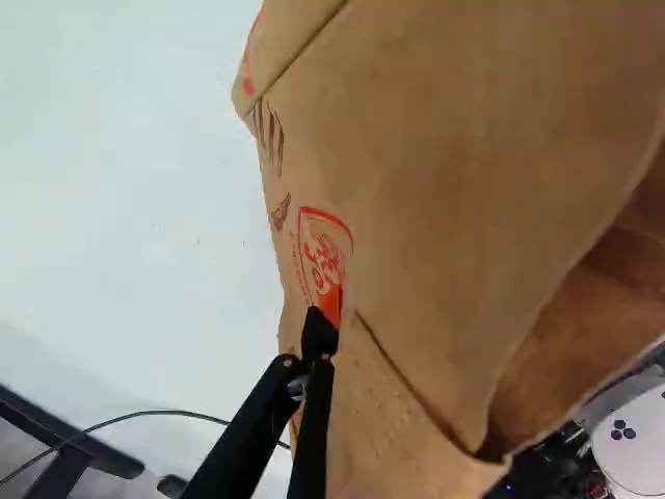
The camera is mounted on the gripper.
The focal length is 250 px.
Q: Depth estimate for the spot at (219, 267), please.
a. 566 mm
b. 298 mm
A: a
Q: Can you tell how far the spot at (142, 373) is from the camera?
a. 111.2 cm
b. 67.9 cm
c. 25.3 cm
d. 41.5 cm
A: b
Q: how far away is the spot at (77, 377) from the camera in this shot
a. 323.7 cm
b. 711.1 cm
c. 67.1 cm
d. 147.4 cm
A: c
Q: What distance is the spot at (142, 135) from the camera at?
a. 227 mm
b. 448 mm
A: b
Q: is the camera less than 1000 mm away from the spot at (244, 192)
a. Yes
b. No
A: a
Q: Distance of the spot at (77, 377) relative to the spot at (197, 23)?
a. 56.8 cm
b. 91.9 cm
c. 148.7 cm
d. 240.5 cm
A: b
